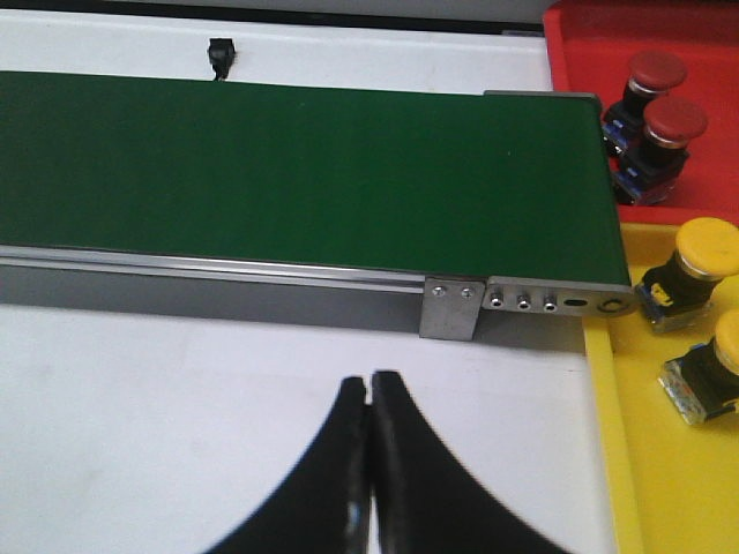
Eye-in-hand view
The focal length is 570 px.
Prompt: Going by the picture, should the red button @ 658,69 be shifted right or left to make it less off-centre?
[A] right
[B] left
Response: B

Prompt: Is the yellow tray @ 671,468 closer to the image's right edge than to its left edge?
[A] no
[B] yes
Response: B

